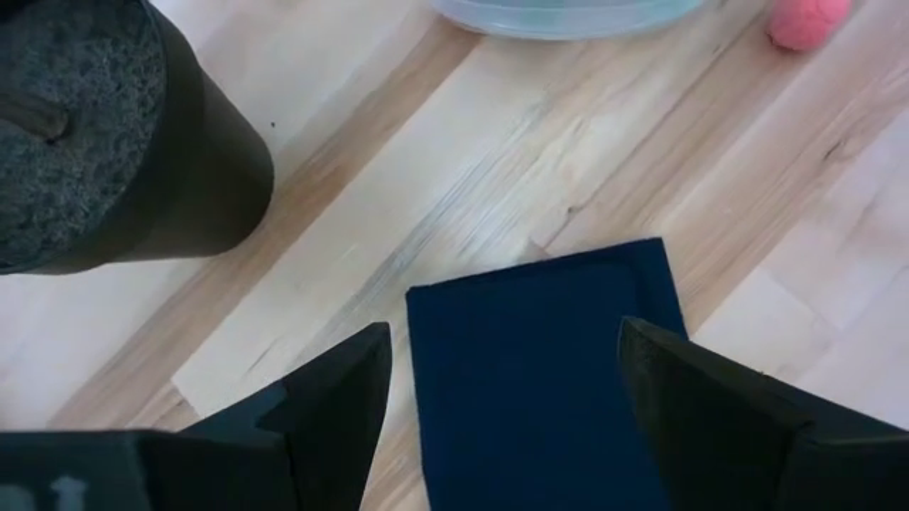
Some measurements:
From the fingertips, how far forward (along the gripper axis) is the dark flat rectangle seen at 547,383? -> 7.9 cm
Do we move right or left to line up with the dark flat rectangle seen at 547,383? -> right
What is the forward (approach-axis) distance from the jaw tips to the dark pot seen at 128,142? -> 8.0 cm
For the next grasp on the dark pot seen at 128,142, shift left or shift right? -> left
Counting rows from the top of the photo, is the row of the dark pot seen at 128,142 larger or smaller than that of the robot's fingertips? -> smaller
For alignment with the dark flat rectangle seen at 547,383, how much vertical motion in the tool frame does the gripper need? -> down by 6.7 cm
